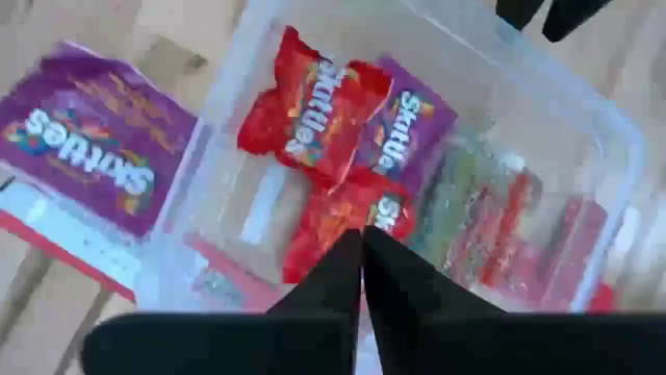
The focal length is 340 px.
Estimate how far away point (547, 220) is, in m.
0.260
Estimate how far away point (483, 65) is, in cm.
22.6
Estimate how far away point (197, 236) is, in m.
0.186
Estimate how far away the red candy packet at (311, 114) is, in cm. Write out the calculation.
Real size ≈ 6.1 cm
Edge pixels: (288, 165), (334, 66)
Size in pixels = √((334 - 288)² + (165 - 66)²) = 109 px
Depth = focal length × real size / size in pixels = 340 × 6.1 / 109 = 19.0 cm
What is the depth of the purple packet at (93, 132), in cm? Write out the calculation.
Real size ≈ 7.1 cm
Edge pixels: (60, 192), (131, 67)
Size in pixels = √((131 - 60)² + (192 - 67)²) = 144 px
Depth = focal length × real size / size in pixels = 340 × 7.1 / 144 = 16.8 cm
